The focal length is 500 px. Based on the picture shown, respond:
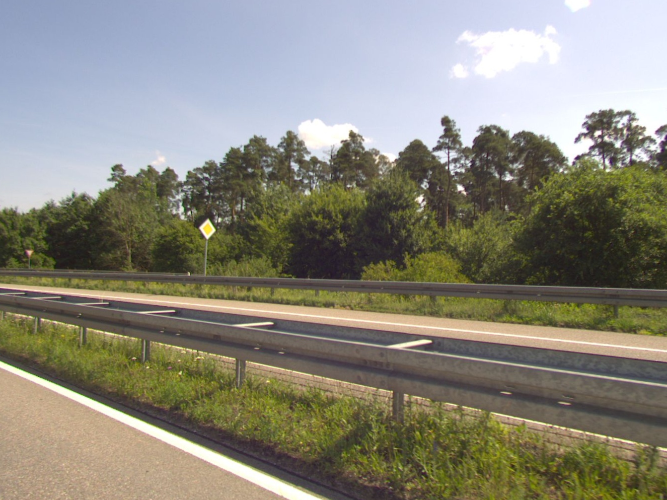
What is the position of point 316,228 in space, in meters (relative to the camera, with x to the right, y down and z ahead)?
(-1.26, -1.56, 36.92)

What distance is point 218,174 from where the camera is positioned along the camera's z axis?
7933cm

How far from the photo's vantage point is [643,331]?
27.2 feet

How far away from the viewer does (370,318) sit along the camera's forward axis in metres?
11.3

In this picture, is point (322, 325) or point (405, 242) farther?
point (405, 242)

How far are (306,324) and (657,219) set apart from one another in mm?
23015

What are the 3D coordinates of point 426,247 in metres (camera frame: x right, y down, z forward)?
(6.23, -0.19, 32.95)

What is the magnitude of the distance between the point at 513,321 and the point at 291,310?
5.85 meters

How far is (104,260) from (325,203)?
3567 centimetres

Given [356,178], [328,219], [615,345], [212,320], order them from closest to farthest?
[615,345] < [212,320] < [328,219] < [356,178]

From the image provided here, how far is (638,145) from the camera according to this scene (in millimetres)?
54212

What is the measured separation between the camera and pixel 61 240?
6807 cm

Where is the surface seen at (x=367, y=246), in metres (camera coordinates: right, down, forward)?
(2.42, -0.28, 34.84)

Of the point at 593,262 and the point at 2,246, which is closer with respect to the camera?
the point at 593,262

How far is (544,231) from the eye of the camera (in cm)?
2938

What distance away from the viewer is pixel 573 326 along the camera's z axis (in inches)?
359

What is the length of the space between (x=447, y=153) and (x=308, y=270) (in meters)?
29.9

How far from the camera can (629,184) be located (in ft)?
87.7

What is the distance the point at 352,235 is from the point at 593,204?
1514 centimetres

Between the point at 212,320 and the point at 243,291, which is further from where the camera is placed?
the point at 243,291

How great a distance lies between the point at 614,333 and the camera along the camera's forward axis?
836 centimetres

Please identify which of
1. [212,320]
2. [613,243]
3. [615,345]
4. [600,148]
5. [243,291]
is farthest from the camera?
[600,148]

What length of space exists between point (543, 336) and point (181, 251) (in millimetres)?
41127
